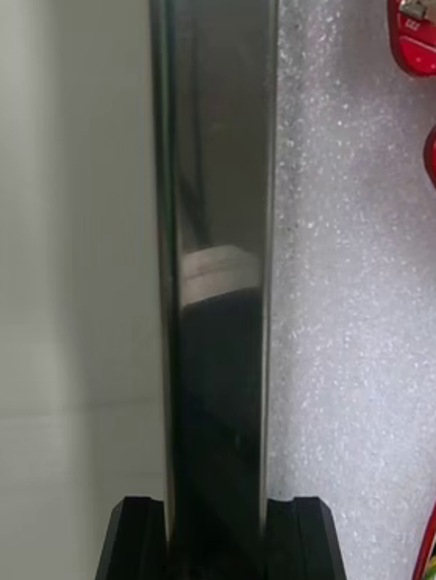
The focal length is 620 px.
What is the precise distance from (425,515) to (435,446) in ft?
0.071

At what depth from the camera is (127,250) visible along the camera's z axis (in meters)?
0.119

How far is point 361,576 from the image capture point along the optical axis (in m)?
0.170

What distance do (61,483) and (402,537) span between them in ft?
0.294

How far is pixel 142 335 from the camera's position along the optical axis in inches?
4.98

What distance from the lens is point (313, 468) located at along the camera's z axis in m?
0.151

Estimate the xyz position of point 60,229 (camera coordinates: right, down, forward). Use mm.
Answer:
(-29, -11, 114)

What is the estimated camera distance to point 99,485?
14.0cm

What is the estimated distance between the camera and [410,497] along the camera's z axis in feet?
0.533

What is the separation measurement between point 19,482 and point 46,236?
55mm

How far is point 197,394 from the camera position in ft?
0.256

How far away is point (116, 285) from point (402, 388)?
0.072m

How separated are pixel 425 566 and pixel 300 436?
0.196 feet

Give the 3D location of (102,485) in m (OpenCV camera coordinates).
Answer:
(-0.025, 0.042, 0.140)

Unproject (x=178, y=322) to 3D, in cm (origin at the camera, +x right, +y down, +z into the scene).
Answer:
(-0.5, 0.4, 7.5)

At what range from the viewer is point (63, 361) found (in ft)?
0.411

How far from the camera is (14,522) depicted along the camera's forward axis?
13.9 cm

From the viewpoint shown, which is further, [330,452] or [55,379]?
[330,452]

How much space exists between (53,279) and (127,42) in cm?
4.6
